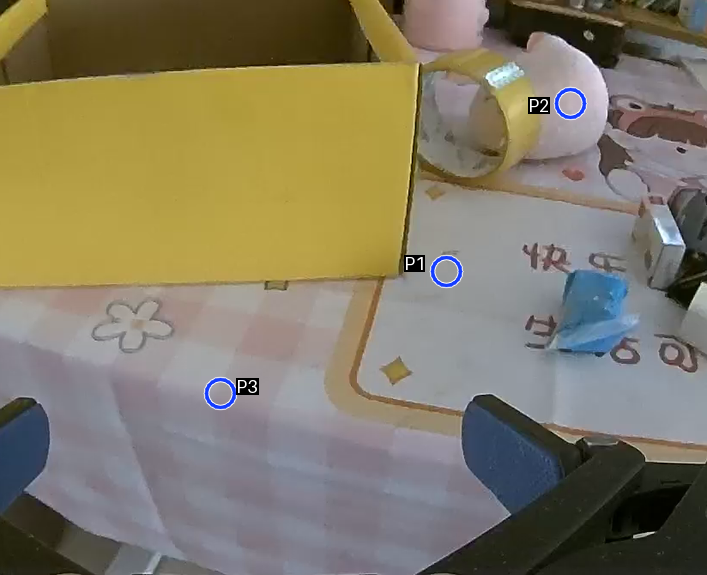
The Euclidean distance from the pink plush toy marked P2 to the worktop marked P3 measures 30.7cm.
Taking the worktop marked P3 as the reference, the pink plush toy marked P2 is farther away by 13.7cm.
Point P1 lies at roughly 35.6cm from the camera.
